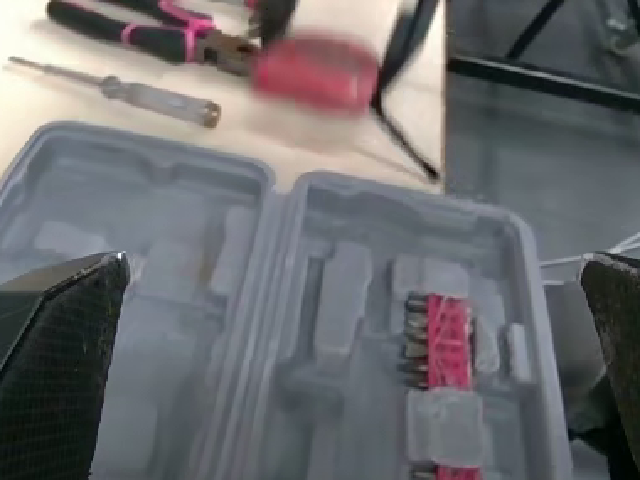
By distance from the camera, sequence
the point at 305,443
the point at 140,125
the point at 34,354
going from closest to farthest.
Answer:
the point at 34,354 < the point at 305,443 < the point at 140,125

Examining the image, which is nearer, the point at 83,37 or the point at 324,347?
the point at 324,347

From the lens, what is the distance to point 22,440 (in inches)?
2.56

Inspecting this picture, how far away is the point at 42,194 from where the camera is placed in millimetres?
304

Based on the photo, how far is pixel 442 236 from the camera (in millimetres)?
326

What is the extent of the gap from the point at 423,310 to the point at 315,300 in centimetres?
4.8

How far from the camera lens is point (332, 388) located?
258 millimetres

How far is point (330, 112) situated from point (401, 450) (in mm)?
170

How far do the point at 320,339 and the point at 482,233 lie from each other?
111mm

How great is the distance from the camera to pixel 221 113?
0.376m

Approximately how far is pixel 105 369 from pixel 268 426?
0.522ft

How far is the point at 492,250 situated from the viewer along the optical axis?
1.069ft

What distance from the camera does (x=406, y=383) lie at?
0.267m

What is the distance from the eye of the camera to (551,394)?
0.871 feet

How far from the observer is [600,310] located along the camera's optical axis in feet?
0.324

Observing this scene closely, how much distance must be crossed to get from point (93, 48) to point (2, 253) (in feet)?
0.578

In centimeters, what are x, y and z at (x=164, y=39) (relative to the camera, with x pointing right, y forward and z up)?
(-9.4, 39.2, 12.1)

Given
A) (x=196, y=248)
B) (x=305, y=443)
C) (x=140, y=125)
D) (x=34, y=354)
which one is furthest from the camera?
(x=140, y=125)

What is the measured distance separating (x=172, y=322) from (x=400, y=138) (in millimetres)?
182

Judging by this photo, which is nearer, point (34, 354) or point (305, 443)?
point (34, 354)

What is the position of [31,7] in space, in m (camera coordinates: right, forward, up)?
(-0.190, 0.421, 0.153)

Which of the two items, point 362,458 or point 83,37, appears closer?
point 362,458

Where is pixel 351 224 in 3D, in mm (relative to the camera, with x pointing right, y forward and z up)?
(15, 322, 8)
